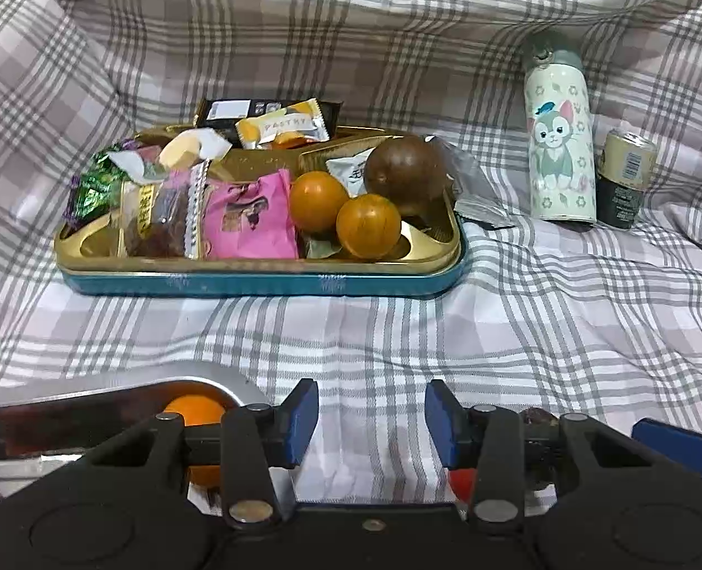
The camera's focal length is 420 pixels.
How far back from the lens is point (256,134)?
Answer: approximately 345 mm
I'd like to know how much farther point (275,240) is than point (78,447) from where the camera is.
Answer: approximately 82 mm
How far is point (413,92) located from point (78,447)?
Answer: approximately 415 mm
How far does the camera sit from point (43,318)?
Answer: approximately 237 mm
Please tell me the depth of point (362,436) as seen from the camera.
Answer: approximately 197 mm
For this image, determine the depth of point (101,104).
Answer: approximately 330 mm
